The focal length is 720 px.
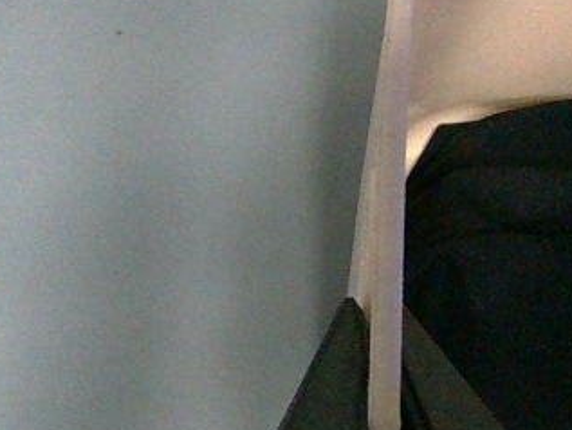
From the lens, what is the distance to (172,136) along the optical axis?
14.51 inches

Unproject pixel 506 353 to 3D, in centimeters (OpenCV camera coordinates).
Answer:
(8.1, 5.0, 26.4)

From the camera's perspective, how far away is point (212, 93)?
0.373 meters

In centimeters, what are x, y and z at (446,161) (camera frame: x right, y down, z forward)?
(6.4, -2.1, 28.6)

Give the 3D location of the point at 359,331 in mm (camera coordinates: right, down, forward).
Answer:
(9, 14, 86)

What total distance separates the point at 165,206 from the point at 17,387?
109 millimetres

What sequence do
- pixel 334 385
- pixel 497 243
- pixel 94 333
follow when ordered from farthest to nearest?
pixel 94 333, pixel 497 243, pixel 334 385

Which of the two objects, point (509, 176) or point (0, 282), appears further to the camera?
point (0, 282)

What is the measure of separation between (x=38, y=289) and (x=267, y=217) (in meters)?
0.117

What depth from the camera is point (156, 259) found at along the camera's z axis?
35.4 cm

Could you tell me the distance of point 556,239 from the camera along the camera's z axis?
10.90 inches

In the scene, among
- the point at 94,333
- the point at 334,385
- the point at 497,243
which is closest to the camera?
the point at 334,385

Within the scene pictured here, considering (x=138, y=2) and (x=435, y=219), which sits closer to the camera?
(x=435, y=219)

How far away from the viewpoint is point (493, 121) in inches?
11.28

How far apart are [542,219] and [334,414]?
0.223 metres

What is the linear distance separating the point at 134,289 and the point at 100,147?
7.6 cm

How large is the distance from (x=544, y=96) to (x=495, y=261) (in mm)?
71

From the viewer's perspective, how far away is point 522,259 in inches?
10.79

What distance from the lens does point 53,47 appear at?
0.383m

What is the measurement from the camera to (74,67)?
38.0 cm

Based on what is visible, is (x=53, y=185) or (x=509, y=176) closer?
(x=509, y=176)

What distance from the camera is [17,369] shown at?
343 millimetres

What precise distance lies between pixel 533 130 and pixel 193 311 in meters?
0.174
